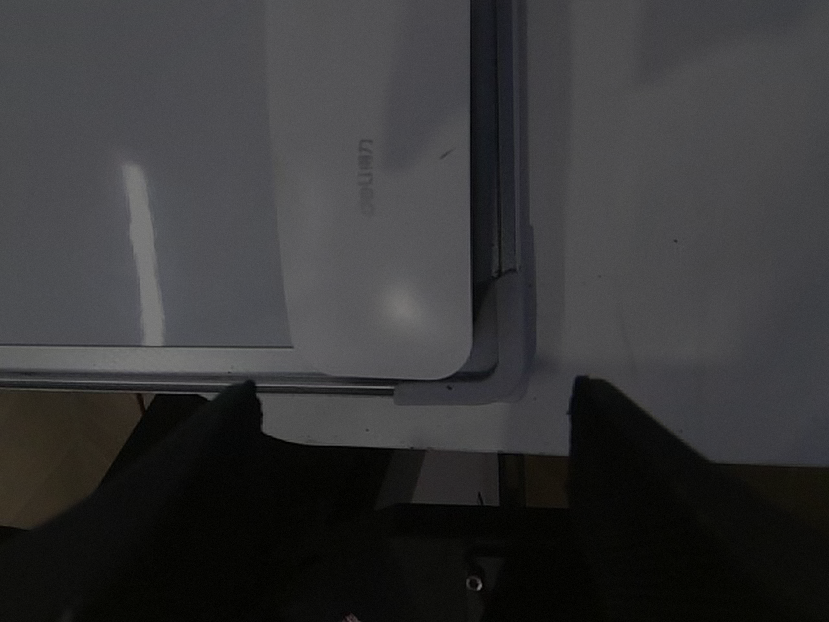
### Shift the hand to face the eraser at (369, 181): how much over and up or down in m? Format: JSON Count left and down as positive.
{"left_m": 0.011, "down_m": -0.024}

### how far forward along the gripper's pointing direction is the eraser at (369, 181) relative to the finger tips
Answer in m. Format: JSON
{"estimate_m": 0.085}

